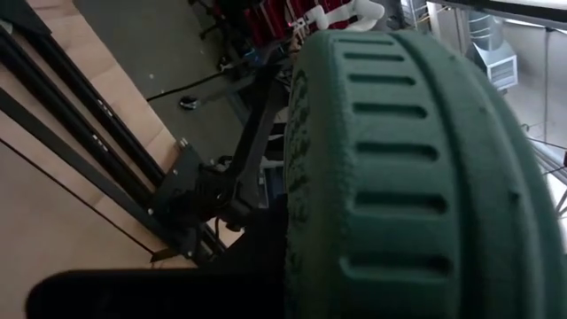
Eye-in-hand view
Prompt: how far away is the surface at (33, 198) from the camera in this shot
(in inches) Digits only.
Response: 12.6

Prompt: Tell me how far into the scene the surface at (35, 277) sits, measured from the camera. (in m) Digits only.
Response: 0.300

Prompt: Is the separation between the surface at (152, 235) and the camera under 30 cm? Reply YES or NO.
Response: NO.

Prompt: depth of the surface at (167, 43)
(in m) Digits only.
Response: 2.349

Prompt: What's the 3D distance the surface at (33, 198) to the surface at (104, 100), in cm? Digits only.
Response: 18.4

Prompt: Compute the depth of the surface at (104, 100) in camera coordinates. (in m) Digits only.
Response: 0.443

